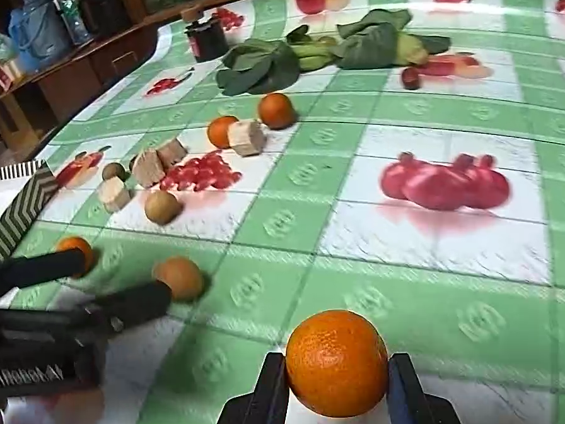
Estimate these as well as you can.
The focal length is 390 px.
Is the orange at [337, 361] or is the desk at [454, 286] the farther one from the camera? Of the pair the orange at [337, 361] and the desk at [454, 286], the one farther out is the desk.
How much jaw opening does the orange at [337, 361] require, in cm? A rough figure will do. The orange at [337, 361] is approximately 3 cm in width.
